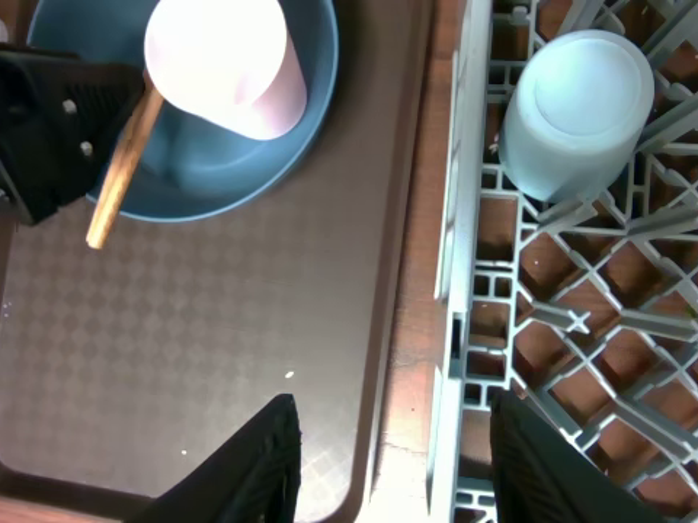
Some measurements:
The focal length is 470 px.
Range to the light-blue bowl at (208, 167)? I need it in millimetres.
It's roughly 326 millimetres from the lens.
How far does the pale-pink cup sit from the gripper fingertips? I need it in millimetres.
Approximately 217 millimetres.
left or right of the jaws: the light-blue bowl
The answer is left.
